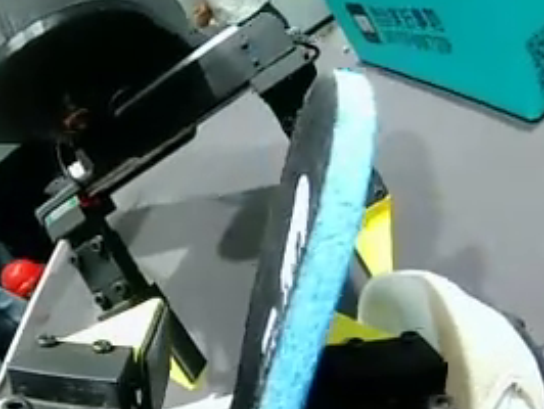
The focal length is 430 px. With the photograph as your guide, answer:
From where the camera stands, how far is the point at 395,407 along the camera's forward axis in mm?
76

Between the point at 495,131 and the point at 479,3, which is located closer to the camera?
the point at 479,3

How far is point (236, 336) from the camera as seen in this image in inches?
12.09

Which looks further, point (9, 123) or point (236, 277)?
point (236, 277)

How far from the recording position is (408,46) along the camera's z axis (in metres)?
0.406

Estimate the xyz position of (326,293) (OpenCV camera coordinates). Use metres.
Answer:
(0.008, 0.012, 0.059)

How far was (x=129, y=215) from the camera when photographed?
675mm

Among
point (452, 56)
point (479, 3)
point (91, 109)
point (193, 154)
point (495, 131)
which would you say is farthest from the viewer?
point (193, 154)

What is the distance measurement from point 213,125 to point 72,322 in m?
0.452

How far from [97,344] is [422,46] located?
38.6 cm

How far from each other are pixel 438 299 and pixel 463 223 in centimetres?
18.7

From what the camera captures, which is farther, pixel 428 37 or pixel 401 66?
pixel 401 66

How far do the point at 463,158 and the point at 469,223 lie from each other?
0.237 ft

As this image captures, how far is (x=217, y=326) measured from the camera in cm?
32.9

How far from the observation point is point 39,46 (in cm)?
9.0

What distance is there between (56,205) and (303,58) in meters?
0.121

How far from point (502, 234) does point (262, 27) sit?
186 millimetres

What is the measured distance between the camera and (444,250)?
255 mm

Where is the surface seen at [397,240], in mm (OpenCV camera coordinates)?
(86, 26, 290)

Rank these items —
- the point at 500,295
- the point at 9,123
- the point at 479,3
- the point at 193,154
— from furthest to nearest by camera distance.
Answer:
the point at 193,154 > the point at 479,3 > the point at 500,295 > the point at 9,123

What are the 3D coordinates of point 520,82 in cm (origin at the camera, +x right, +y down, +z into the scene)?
(18.2, -8.0, 26.8)

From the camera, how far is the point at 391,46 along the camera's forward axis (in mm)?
449

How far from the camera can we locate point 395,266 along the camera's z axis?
271 mm
